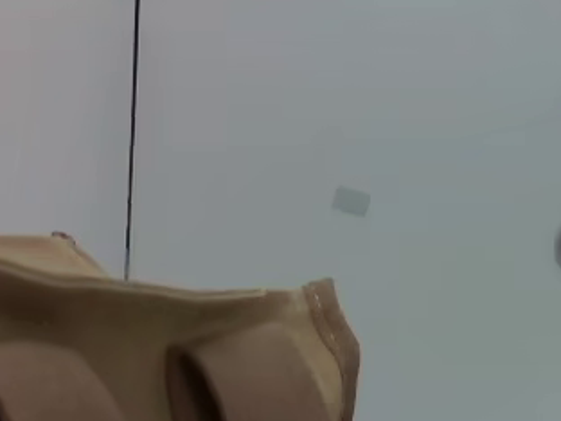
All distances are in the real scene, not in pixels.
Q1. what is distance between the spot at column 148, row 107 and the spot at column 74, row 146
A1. 11.0 centimeters

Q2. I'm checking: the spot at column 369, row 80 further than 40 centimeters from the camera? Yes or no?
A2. yes

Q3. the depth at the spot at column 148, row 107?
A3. 98.4 centimeters

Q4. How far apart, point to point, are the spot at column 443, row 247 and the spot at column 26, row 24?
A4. 36.4 centimeters

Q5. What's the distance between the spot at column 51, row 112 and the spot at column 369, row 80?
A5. 25.7 centimeters

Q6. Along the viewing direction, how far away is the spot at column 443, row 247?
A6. 89.2 centimeters

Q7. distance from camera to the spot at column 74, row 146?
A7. 89.3 centimeters

